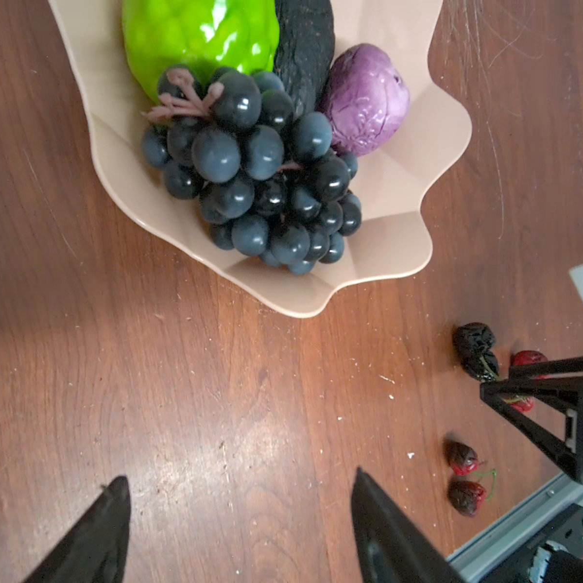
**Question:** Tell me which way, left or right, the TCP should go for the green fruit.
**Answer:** Left.

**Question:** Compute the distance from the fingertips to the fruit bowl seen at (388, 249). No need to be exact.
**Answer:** 17 cm.

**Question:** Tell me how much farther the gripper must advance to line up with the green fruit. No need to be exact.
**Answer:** 11 cm.

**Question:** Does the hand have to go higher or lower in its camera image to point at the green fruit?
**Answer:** Up.

